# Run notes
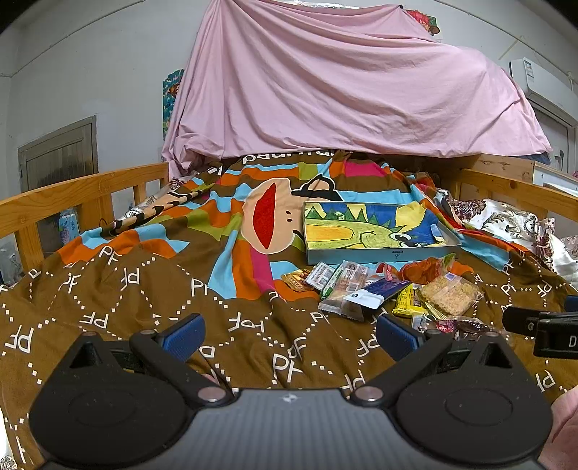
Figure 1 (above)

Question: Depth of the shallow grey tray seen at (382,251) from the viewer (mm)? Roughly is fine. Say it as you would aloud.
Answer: five hundred thirteen millimetres

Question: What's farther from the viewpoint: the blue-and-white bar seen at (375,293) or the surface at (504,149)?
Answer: the surface at (504,149)

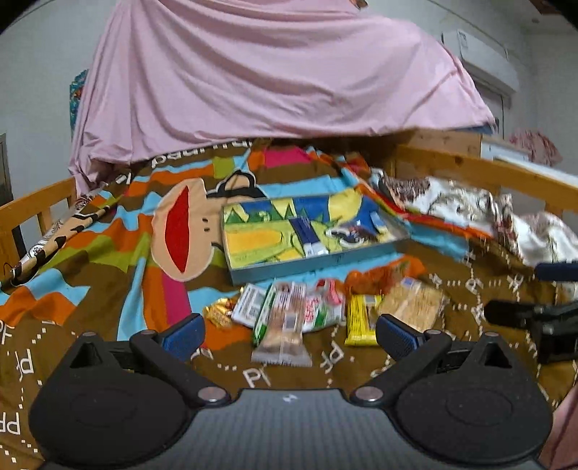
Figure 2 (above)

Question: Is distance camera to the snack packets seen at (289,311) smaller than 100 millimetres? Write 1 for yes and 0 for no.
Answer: 0

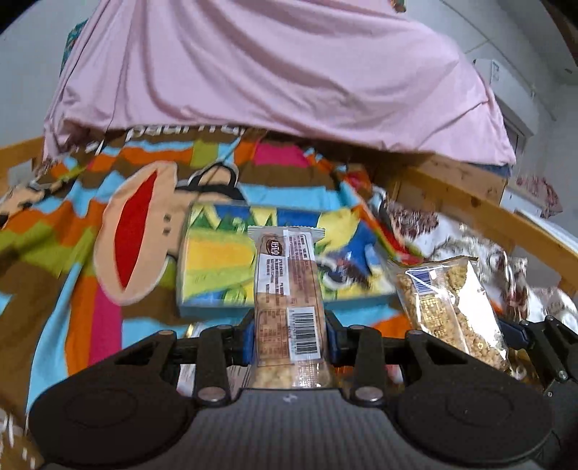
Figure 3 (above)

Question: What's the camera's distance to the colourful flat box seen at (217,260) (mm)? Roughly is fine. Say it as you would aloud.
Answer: four hundred twenty-four millimetres

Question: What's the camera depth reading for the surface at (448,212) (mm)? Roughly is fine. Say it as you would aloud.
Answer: six hundred twenty-two millimetres

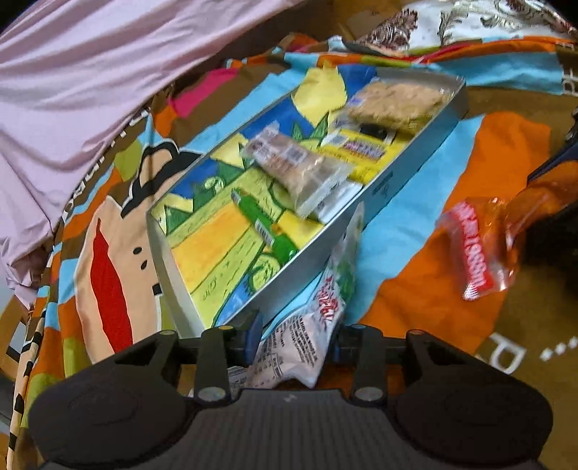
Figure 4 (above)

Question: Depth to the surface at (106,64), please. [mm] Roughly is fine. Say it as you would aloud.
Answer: three hundred ninety-eight millimetres

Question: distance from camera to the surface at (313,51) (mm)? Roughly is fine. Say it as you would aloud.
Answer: four hundred forty-six millimetres

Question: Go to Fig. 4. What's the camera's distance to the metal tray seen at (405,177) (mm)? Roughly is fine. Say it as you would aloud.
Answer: one hundred ninety-three millimetres

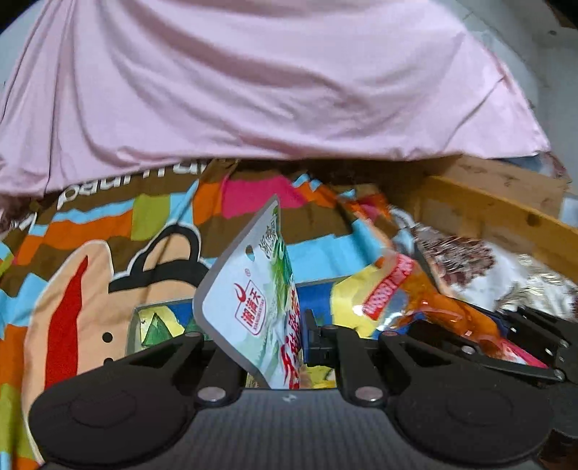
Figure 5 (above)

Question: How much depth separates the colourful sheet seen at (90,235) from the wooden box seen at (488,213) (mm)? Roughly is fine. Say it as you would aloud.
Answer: one hundred two millimetres

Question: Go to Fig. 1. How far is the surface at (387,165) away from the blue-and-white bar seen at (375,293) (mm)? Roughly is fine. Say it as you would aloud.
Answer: six hundred seventy-three millimetres

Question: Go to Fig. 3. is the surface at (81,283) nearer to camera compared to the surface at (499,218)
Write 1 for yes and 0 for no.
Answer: 1

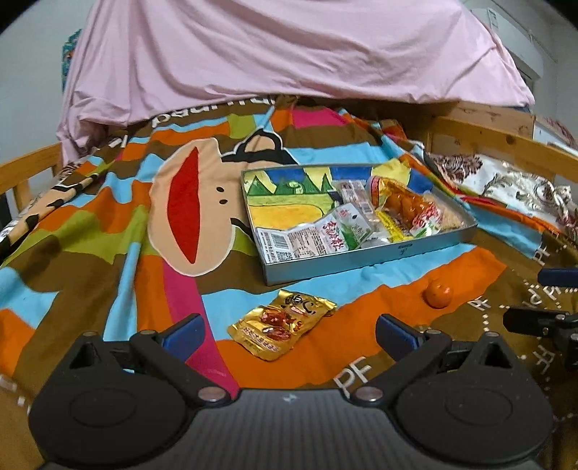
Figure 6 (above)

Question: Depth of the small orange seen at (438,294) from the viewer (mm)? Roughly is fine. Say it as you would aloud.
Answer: two hundred sixty-three millimetres

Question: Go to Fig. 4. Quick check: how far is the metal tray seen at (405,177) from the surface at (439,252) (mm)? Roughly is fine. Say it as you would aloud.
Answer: seventy-three millimetres

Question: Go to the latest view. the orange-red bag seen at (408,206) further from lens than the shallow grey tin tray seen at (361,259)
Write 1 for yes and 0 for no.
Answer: 1

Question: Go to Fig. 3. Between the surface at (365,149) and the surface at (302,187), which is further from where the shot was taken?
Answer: the surface at (365,149)

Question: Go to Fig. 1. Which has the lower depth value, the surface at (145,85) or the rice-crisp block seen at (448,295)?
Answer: the rice-crisp block seen at (448,295)

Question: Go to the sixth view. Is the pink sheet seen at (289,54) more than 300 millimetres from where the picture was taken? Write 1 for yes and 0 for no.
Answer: 1

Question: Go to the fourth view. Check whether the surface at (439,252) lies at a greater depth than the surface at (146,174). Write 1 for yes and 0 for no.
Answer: 0

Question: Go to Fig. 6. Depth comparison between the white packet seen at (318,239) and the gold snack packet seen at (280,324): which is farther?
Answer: the white packet

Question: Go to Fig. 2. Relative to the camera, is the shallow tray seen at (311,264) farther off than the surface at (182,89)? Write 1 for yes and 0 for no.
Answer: 0

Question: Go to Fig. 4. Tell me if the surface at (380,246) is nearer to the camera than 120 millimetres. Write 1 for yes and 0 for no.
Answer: 0

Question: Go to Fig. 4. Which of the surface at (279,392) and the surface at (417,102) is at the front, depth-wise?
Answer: the surface at (279,392)

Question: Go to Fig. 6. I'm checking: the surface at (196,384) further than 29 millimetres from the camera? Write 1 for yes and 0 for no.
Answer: 1

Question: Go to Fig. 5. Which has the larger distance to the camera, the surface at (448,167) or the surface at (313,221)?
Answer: the surface at (448,167)

